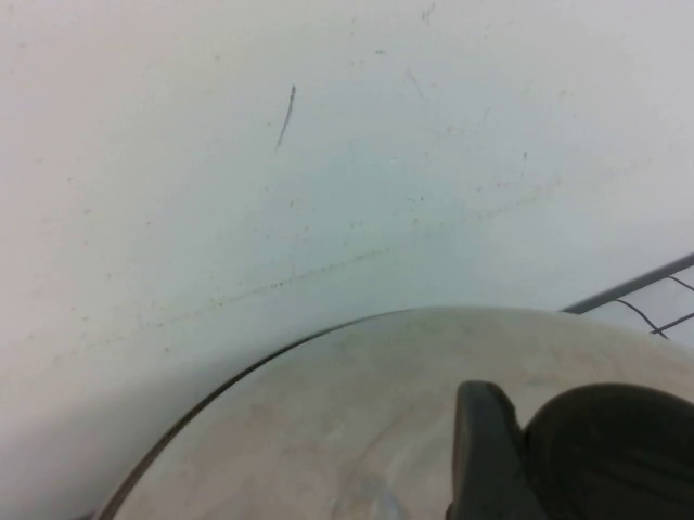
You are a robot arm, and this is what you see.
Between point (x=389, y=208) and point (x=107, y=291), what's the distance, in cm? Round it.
14 centimetres.

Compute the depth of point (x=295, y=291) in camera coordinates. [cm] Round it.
33 centimetres.

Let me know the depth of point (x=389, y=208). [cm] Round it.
32 centimetres.

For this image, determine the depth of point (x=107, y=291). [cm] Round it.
28 centimetres.

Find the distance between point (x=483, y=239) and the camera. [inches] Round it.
15 inches.

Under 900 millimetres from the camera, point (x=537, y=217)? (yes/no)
Yes.

